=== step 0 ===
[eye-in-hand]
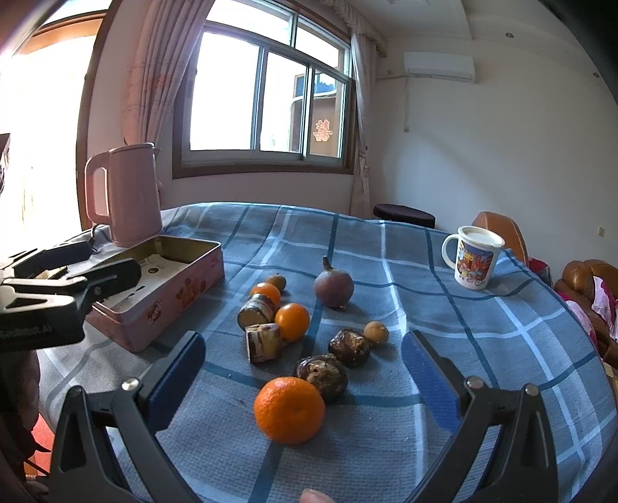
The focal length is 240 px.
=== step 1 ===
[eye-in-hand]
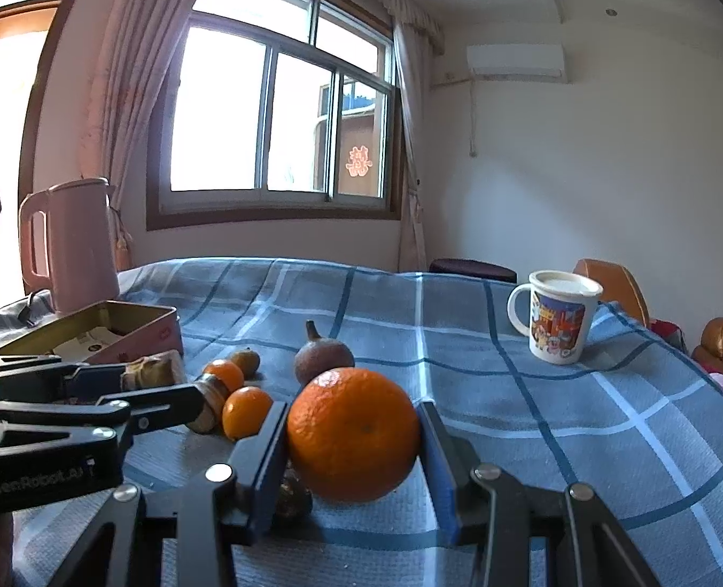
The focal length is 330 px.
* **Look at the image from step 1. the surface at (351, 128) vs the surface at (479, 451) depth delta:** 74in
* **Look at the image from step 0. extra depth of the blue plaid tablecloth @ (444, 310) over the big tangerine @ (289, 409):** 7in
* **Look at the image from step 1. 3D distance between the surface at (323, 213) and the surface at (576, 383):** 68in
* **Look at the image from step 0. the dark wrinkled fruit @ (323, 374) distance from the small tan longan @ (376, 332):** 3in
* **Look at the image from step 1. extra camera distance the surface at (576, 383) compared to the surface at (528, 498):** 9in
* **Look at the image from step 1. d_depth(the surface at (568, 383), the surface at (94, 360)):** 4in
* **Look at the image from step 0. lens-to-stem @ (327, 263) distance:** 11in
